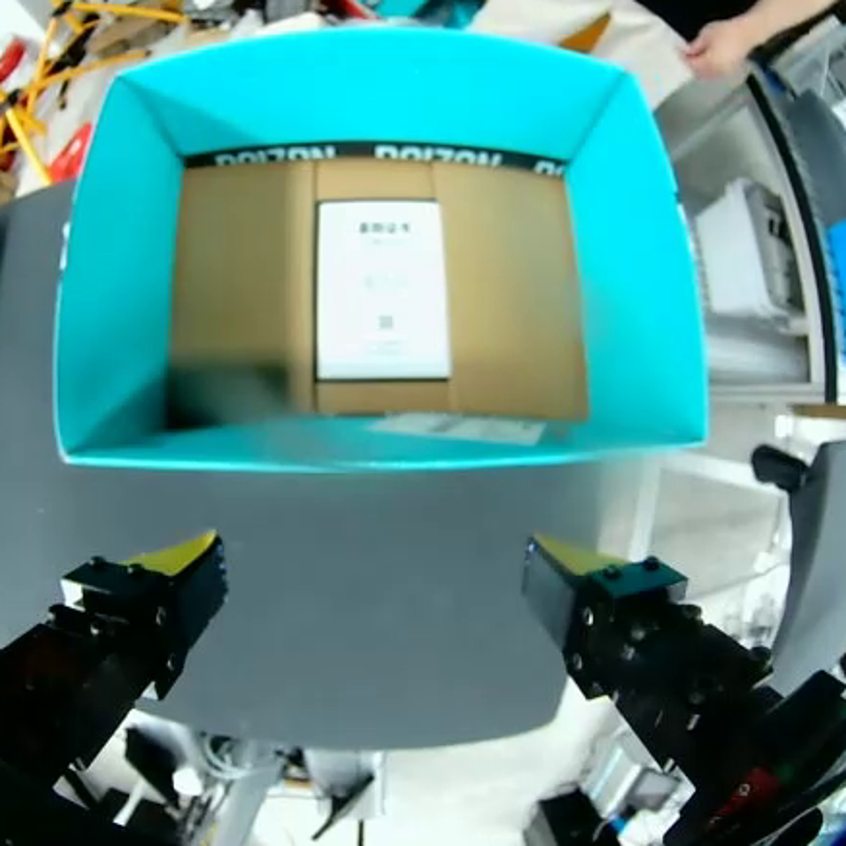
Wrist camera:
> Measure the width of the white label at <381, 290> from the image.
111 millimeters.
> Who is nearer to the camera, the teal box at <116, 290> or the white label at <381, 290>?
The teal box.
